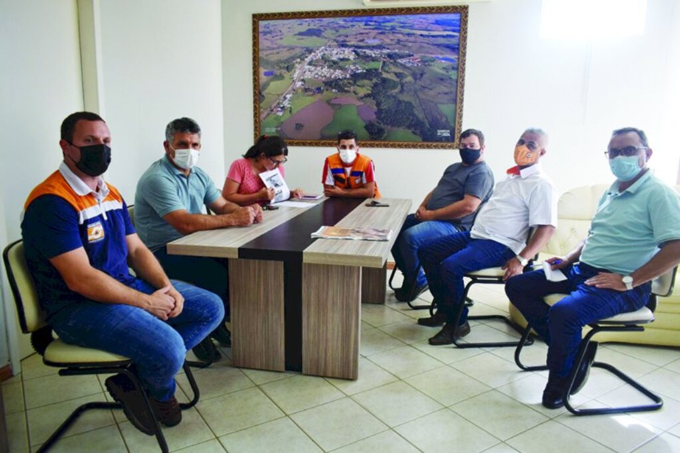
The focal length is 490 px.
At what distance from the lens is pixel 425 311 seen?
342cm

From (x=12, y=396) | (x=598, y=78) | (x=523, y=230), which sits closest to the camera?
(x=12, y=396)

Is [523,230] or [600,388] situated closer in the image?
[600,388]

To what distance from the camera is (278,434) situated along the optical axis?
1.95 meters

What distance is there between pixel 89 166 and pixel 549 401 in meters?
2.12

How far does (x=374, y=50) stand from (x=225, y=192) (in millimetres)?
1861

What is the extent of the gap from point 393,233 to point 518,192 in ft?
2.76

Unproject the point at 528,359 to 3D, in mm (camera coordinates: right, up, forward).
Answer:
(1031, -723, 2684)

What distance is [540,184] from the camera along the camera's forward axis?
8.86 feet

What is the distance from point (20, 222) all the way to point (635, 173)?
2.90 m

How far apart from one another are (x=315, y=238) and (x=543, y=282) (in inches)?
45.9

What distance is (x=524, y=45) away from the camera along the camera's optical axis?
4.02 m

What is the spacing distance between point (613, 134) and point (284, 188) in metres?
2.08

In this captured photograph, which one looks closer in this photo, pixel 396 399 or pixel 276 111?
pixel 396 399

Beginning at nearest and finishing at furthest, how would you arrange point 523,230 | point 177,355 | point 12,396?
point 177,355 < point 12,396 < point 523,230

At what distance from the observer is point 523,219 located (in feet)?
9.18

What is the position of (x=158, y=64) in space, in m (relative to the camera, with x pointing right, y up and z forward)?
(-1.19, 1.06, 3.22)

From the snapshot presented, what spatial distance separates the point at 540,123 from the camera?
13.5ft

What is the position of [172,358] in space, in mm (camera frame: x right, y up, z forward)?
(-577, -456, 1699)

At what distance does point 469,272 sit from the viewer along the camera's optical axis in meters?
2.79

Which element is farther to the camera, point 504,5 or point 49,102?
point 504,5

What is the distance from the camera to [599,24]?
388cm

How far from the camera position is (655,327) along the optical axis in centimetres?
281
